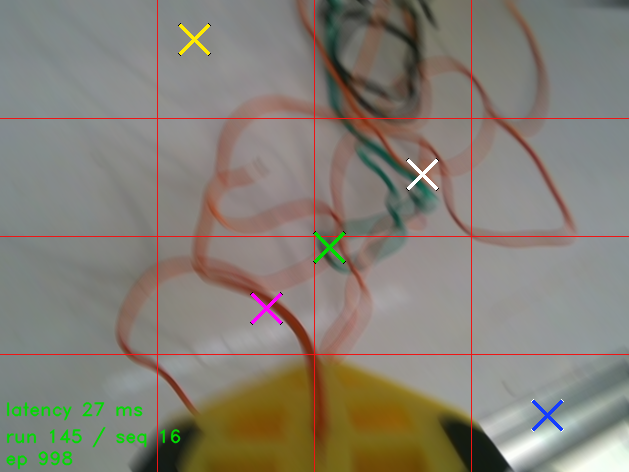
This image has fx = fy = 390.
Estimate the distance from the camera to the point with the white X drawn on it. 19.7 cm.
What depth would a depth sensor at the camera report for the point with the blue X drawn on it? 25.5 cm.
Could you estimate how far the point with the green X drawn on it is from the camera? 18.1 cm.
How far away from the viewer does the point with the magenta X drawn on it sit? 17.3 cm.
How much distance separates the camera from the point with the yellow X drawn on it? 15.1 cm.
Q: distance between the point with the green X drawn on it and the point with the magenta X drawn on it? 4.0 cm.
